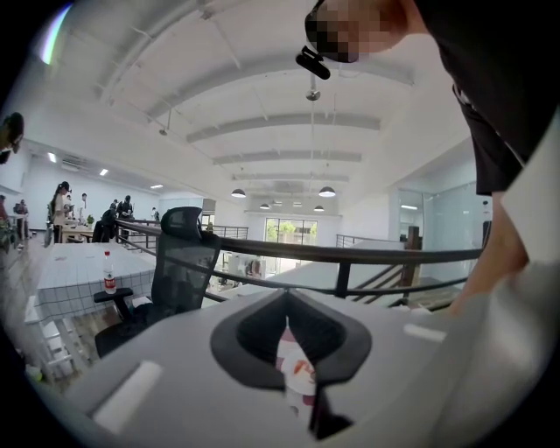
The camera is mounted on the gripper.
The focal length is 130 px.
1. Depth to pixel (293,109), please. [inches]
96.5 in
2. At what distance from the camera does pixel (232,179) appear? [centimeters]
578.9 cm
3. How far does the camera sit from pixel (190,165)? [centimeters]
373.0 cm
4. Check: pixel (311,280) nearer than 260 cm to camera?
yes
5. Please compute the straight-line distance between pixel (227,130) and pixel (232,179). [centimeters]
296.0 cm
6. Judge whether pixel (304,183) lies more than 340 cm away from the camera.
yes
